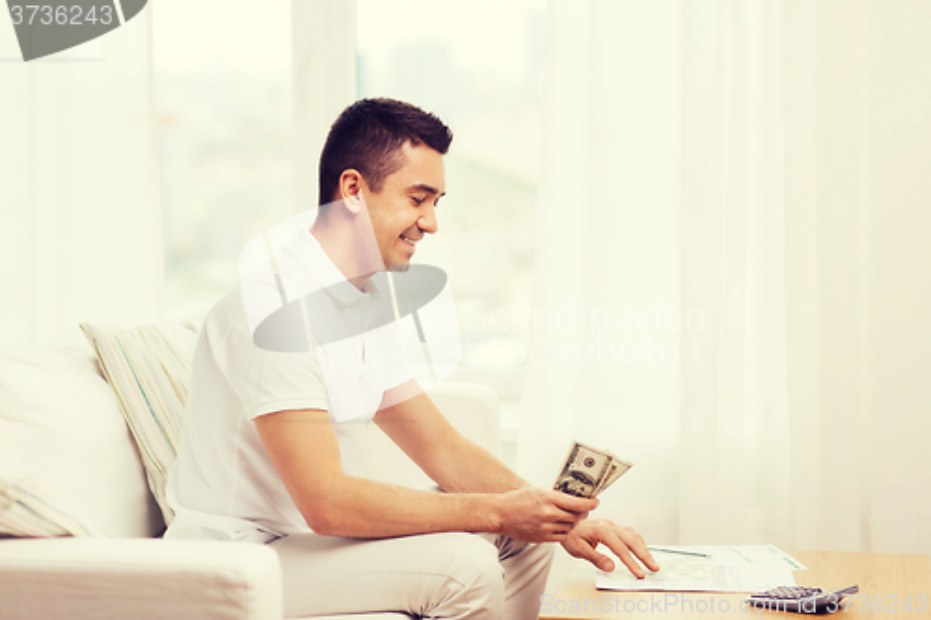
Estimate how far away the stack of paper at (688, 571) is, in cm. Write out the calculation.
Opposite edges: (596, 571), (805, 569)
Physical size ~ 25.1 cm
Apparent size = sqrt((805 - 596)**2 + (571 - 569)**2) = 209 px
Focal length ~ 2010 px
Distance from the camera = focal length * physical size / apparent size = 2010 * 25.1 / 209 = 241.4 cm
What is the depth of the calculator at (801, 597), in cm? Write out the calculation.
Opposite edges: (749, 596), (856, 593)
Physical size ~ 12.1 cm
Apparent size = sqrt((856 - 749)**2 + (596 - 593)**2) = 107 px
Distance from the camera = focal length * physical size / apparent size = 2010 * 12.1 / 107 = 227.3 cm
